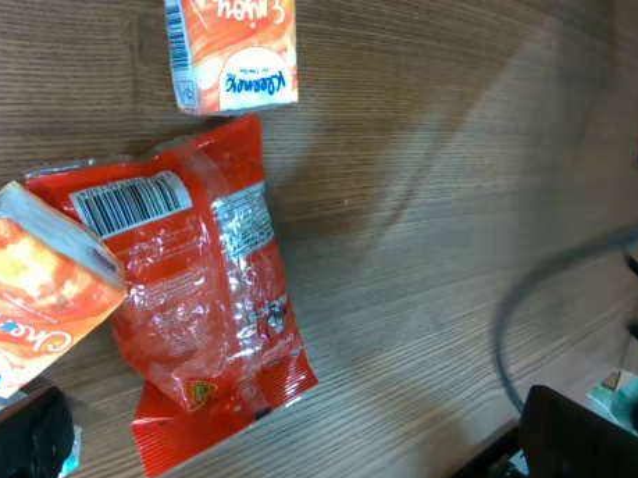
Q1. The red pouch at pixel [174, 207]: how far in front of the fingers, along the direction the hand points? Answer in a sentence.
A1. The axial distance from the jaws to the red pouch is 10.8 centimetres.

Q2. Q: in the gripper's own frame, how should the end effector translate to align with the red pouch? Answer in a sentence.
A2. To face the red pouch head-on, the hand should translate 5.1 centimetres to the left and 0.5 centimetres up.

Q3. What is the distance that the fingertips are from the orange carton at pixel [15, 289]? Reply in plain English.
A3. Distance from the fingertips to the orange carton at pixel [15, 289]: 11.3 centimetres.

